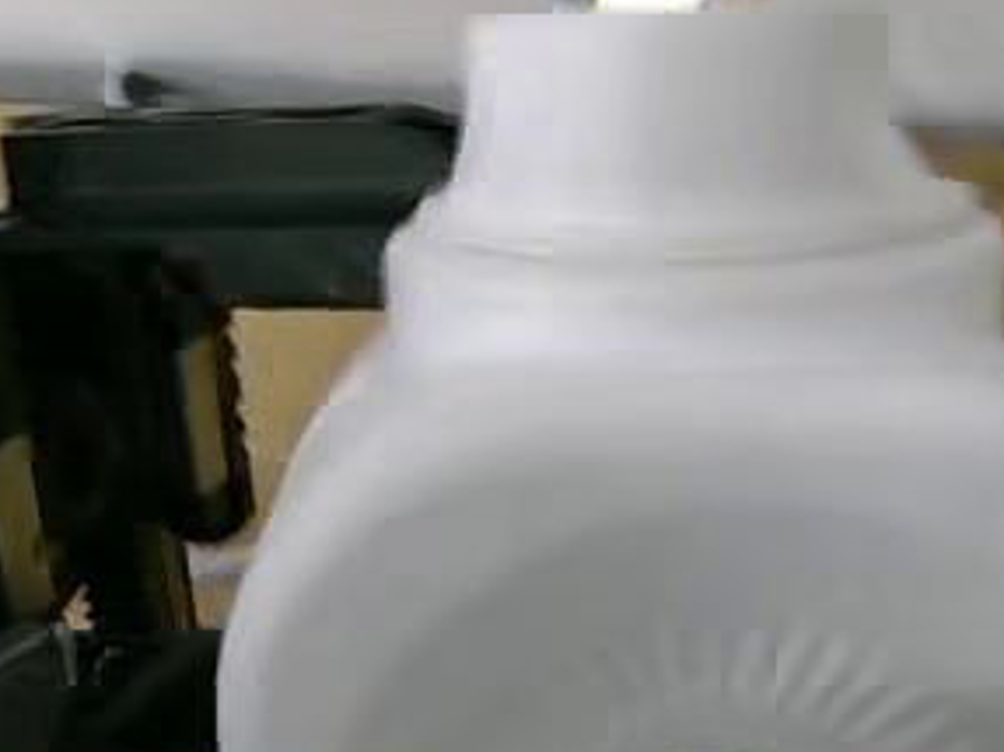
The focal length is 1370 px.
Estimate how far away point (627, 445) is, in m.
0.069
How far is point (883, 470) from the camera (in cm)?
6.8
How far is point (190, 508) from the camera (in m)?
0.155
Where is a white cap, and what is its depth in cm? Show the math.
Location: (715, 134)
Opposite edges: (691, 15), (703, 256)
Size in the image = sqrt((703 - 691)^2 + (256 - 15)^2) = 241 px
True size ≈ 1.2 cm
Distance = focal length * true size / size in the image = 1370 * 1.2 / 241 = 6.8 cm
